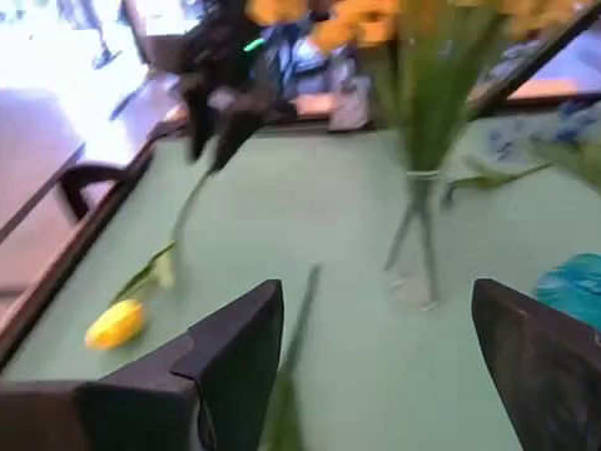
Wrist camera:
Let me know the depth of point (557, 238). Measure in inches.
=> 15.7
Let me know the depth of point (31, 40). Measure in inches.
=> 148.3
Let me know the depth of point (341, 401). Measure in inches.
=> 11.7
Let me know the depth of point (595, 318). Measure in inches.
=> 7.6
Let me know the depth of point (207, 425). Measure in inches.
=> 2.4
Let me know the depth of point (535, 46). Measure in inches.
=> 21.6
